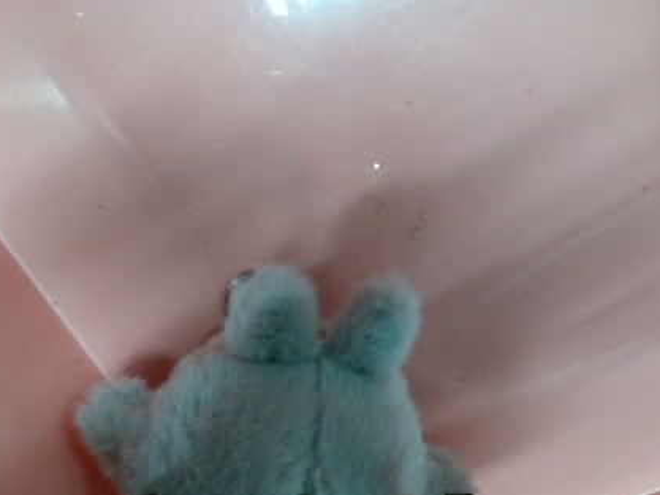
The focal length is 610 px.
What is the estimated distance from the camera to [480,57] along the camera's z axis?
16.7 centimetres

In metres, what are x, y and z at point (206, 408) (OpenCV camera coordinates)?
(-0.030, 0.039, 0.147)

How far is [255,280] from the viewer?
0.147 meters

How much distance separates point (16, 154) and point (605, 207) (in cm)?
17.2

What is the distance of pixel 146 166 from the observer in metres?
0.180

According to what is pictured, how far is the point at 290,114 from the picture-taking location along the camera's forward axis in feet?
0.570

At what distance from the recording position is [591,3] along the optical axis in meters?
0.162

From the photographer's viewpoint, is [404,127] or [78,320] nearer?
[404,127]

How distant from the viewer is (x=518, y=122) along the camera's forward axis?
0.172m

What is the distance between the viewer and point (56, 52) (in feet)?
0.561

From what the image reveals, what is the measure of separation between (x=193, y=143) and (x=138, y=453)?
0.282 ft

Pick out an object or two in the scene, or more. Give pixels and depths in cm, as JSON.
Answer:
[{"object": "gray plush toy", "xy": [282, 481], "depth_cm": 14.0}]

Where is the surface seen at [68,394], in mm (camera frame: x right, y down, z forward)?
(-81, 46, 187)

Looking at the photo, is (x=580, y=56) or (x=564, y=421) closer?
(x=580, y=56)

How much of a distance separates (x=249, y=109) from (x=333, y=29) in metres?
0.031

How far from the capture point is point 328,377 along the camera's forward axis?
15.0 centimetres

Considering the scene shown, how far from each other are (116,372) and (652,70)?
0.186 m
